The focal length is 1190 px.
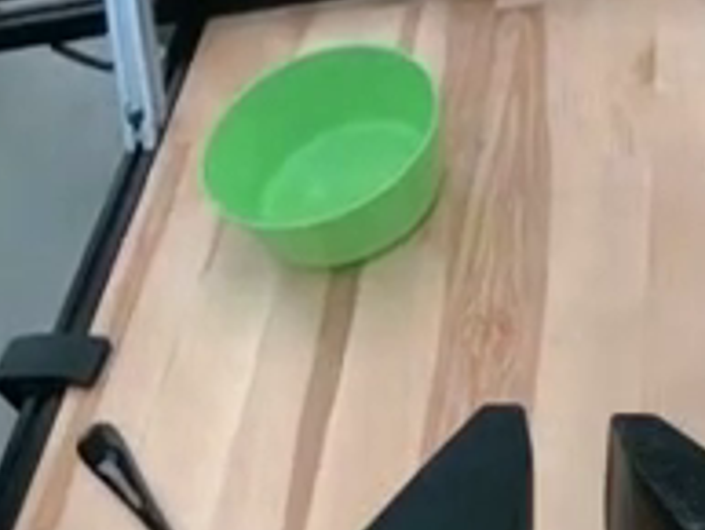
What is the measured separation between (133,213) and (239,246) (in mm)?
78

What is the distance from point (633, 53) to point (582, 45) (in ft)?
0.10

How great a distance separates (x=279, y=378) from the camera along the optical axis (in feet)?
1.76

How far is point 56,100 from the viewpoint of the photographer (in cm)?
229.4

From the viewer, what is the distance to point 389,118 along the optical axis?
595 millimetres

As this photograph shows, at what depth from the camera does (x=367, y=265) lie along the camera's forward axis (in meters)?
0.56

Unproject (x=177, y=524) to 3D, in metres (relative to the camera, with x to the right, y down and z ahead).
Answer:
(-0.072, 0.109, 0.507)

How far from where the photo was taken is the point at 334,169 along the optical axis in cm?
60.1

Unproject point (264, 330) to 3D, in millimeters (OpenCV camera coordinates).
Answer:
(-39, 31, 559)

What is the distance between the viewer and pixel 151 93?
2.243 ft

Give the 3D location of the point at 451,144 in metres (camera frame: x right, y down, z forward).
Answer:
(0.051, -0.060, 0.593)

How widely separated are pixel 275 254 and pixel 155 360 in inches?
3.01

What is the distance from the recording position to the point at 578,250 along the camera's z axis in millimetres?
521

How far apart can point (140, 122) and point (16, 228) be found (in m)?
1.48

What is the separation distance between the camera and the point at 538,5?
63.7 cm

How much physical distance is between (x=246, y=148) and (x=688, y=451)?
20.45 inches

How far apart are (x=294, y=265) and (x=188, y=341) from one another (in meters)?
0.06

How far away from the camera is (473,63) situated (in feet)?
2.06
